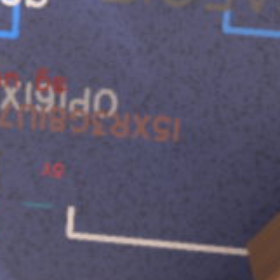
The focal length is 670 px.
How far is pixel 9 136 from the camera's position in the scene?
0.221 metres

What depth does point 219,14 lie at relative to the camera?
0.210 meters

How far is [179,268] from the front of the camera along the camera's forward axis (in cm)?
22.0

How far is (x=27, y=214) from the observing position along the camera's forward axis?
223 millimetres

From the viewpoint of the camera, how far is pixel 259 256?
0.621ft

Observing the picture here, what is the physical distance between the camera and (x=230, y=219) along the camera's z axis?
21.6 cm
